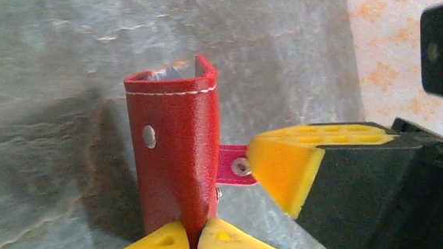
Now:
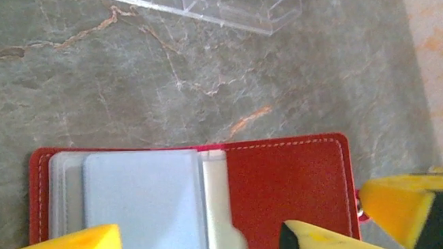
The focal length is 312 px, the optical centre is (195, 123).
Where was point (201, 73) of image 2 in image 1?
[92, 14]
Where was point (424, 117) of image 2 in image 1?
[353, 82]
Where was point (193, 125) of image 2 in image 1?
[79, 77]
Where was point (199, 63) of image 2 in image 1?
[89, 0]
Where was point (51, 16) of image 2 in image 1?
out of view
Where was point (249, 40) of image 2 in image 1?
out of view
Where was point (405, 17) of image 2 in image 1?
out of view
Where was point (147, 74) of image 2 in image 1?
[4, 6]
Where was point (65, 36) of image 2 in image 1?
out of view
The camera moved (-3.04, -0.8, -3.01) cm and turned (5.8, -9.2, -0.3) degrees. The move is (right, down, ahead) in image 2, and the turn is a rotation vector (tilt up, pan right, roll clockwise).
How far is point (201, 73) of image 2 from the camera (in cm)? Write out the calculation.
In image 1: (92, 14)
Lens distortion: small
Without the rotation = (92, 14) rotated by (-5.8, 9.2, 0.3) degrees = (148, 51)
Disparity in x = 148 - 201 = -53 px
Pixels from centre = 148 - 195 = -47 px
Depth = (focal length · move right - pixels from centre · move ahead) / disparity = (312 · (-3.04) - (-47) · (-3.01)) / (-53) = (-948.48 - 141.47) / (-53) = -1089.95 / (-53) = 20.6 cm
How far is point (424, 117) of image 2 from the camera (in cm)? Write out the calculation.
In image 1: (353, 82)
Lens distortion: small
Without the rotation = (353, 82) rotated by (-5.8, 9.2, 0.3) degrees = (421, 112)
Disparity in y = 112 - 117 = -5 px, too small to triangulate
Depth by eye ≈ 55.6 cm
